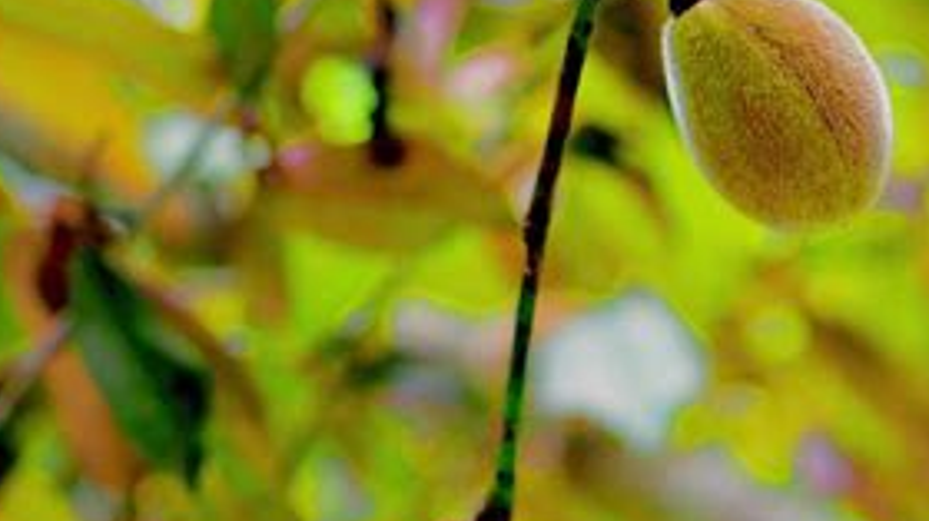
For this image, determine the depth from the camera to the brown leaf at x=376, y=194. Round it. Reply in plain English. Its depth is about 25 in.
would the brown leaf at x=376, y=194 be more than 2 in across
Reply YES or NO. NO
